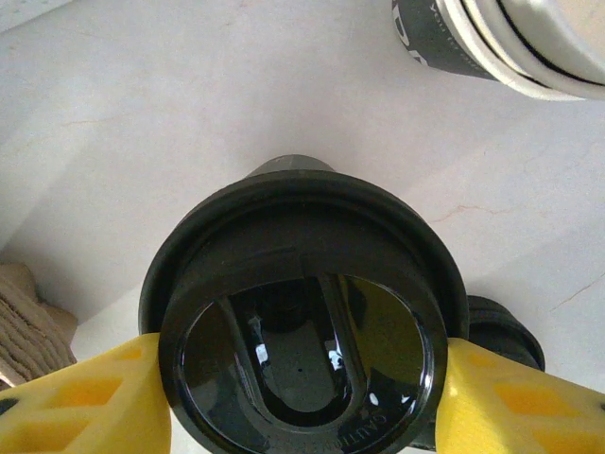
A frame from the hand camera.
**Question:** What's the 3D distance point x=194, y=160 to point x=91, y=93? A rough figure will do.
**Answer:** I'd say 7 cm.

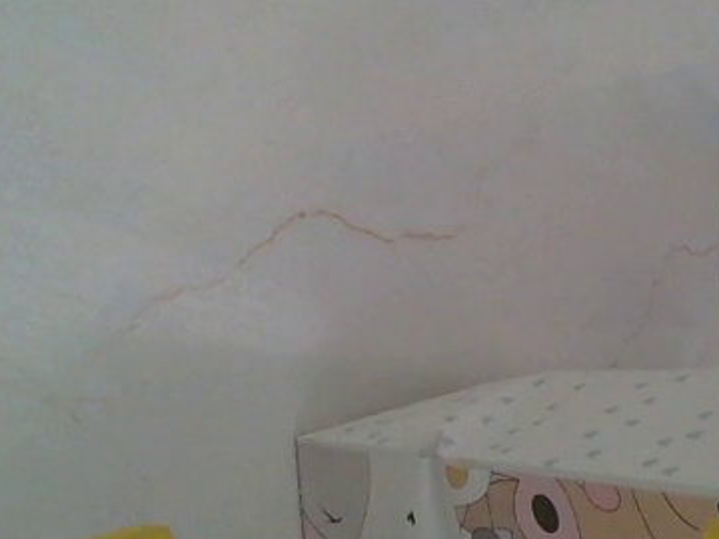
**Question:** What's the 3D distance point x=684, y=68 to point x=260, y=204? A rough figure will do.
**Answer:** I'd say 29 cm.

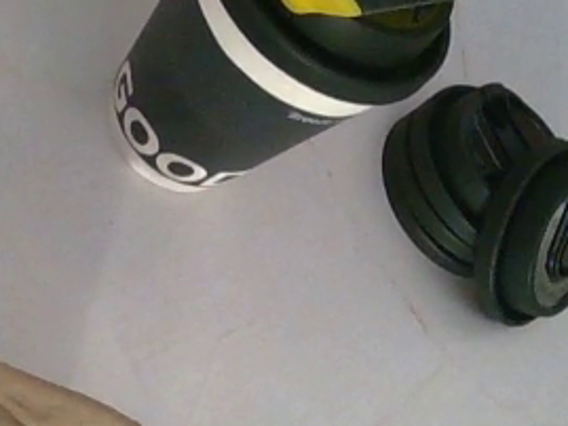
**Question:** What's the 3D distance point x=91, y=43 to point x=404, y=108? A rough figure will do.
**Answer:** I'd say 17 cm.

